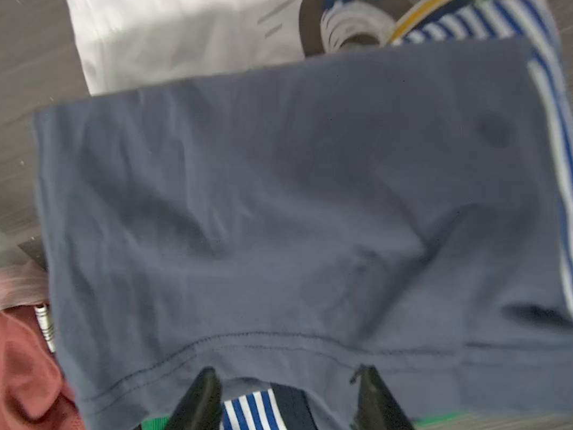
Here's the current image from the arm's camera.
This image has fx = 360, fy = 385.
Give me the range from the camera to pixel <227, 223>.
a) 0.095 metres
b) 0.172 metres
b
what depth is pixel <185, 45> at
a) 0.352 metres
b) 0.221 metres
b
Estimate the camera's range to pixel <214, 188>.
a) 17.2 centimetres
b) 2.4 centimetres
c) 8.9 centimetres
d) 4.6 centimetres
a
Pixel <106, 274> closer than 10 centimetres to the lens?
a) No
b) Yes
a
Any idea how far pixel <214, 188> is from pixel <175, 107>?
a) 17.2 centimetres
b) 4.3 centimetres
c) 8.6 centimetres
b
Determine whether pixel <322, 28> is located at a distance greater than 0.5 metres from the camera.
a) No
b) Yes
a
